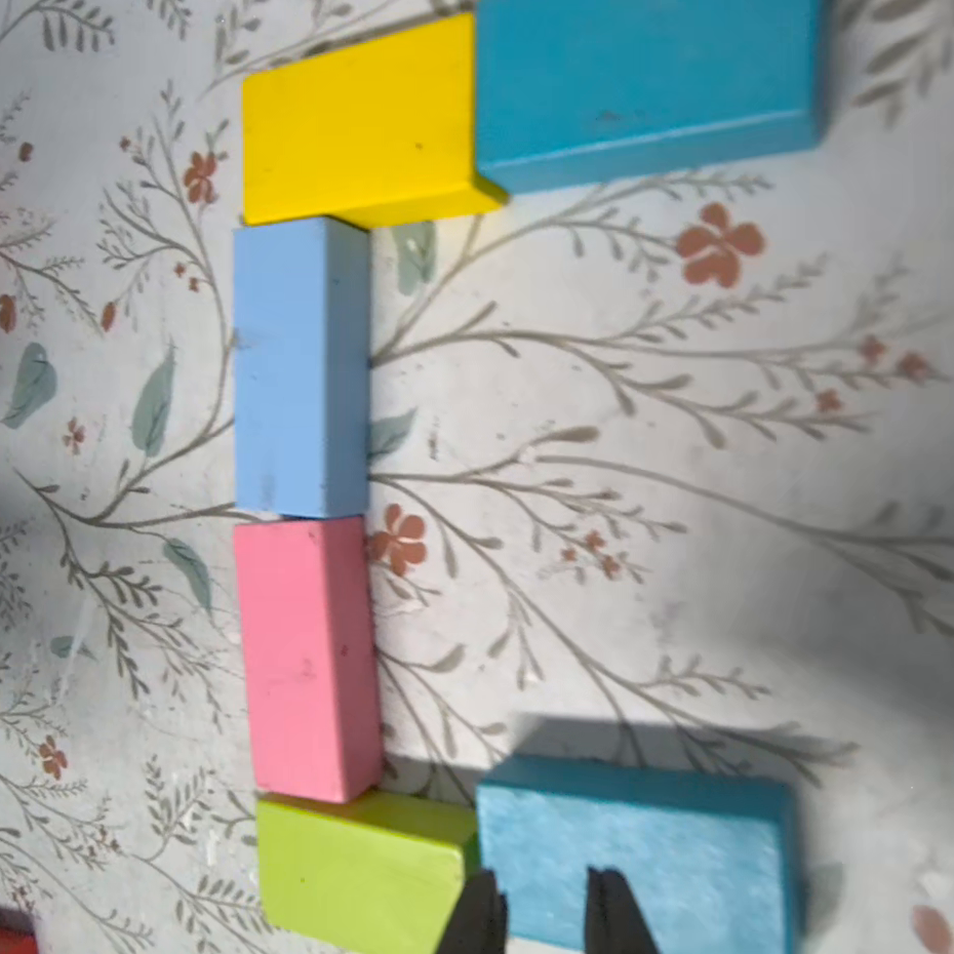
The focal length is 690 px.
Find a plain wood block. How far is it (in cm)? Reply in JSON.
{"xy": [651, 58], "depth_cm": 11.5}
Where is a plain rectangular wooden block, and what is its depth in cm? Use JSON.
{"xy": [295, 264], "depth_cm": 15.1}
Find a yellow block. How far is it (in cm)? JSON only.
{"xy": [357, 119], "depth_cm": 14.1}
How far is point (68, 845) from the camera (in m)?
0.230
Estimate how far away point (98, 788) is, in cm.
22.1
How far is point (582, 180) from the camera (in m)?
0.133
